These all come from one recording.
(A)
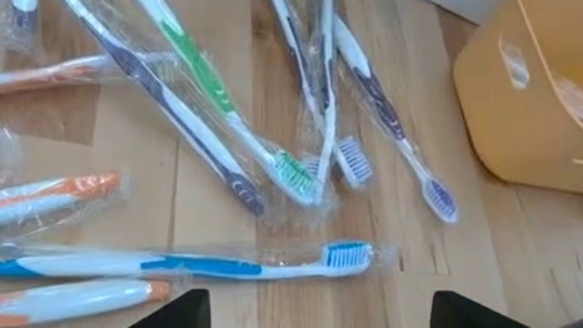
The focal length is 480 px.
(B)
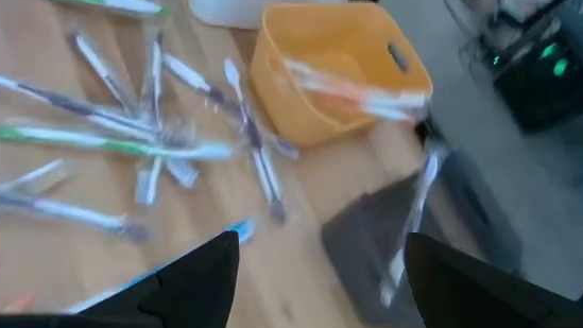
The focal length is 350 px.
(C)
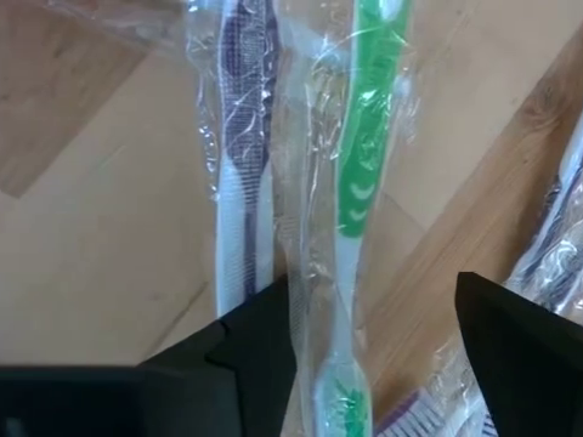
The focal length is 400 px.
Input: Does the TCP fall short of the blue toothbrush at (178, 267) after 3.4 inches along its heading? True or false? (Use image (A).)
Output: True
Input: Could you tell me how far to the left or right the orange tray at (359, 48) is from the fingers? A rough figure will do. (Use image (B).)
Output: 3 inches right to line up with the orange tray at (359, 48).
